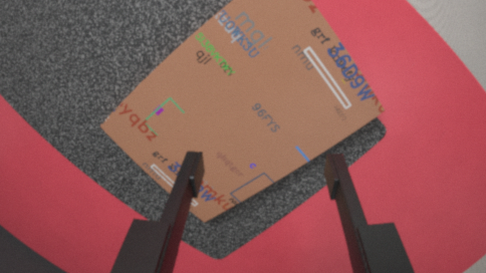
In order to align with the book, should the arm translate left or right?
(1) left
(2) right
1
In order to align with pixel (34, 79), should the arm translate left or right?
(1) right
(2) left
2
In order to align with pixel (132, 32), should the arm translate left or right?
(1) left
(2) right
1
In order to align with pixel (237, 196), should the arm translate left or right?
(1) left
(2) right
1
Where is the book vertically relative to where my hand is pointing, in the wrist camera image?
0.009 meters up.
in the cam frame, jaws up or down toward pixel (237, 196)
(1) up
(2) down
2
